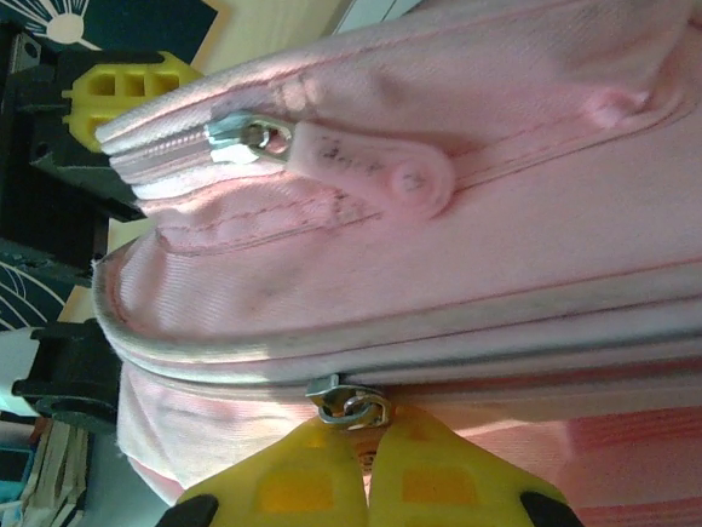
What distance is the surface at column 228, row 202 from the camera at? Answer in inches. approximately 4.3 inches
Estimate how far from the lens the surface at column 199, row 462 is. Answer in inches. approximately 4.5 inches
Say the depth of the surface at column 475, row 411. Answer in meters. approximately 0.091 meters
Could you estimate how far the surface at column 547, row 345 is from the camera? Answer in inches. approximately 3.0 inches
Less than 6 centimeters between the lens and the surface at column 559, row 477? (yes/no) no
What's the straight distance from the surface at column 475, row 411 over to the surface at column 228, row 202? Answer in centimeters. approximately 6.9 centimeters
